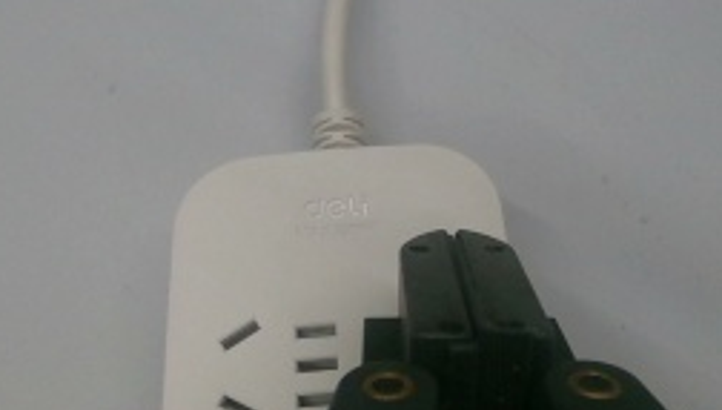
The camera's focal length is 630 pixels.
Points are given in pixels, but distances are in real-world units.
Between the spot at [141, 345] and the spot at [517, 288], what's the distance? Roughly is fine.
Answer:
The distance is about 103 mm.
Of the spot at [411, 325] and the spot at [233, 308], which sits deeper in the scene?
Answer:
The more distant is the spot at [233, 308].
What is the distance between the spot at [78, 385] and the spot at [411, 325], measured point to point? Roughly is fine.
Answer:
Approximately 105 mm.
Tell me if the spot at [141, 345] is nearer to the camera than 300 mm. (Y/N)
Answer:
Y
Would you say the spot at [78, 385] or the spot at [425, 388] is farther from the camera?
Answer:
The spot at [78, 385].
